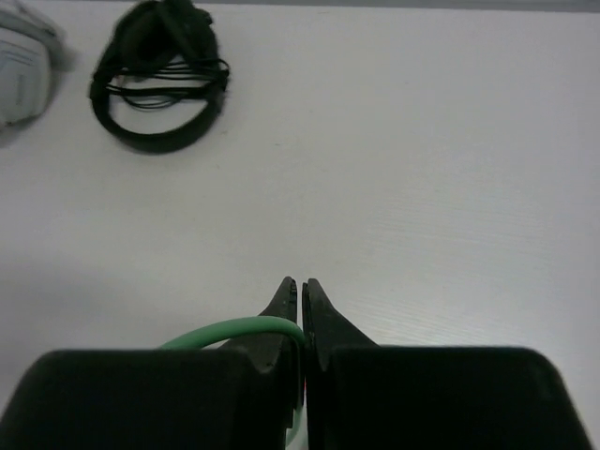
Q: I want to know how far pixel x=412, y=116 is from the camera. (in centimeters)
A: 40.8cm
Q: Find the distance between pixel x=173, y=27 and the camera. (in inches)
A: 16.1in
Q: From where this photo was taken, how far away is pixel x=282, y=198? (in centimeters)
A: 39.8cm
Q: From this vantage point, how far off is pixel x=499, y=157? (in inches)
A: 14.8in
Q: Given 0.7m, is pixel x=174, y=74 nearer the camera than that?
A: yes
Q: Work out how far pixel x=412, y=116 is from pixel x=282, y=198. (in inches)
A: 6.7in
